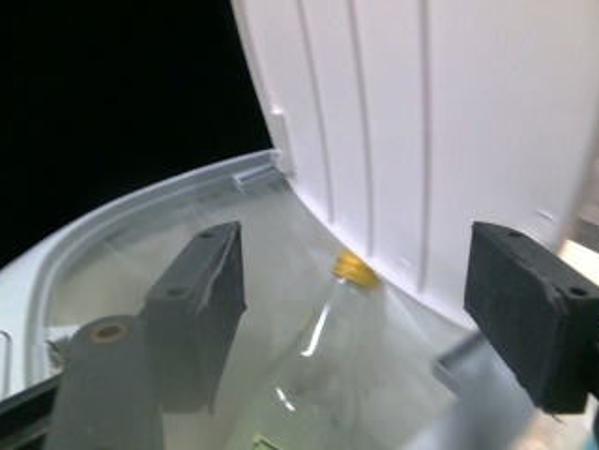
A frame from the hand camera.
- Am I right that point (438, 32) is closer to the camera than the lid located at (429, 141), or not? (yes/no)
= yes
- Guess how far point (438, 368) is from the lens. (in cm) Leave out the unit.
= 9.9
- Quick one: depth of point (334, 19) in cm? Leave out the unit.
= 14.2
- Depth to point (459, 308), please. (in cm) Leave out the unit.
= 14.3
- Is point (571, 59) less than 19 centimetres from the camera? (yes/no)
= yes
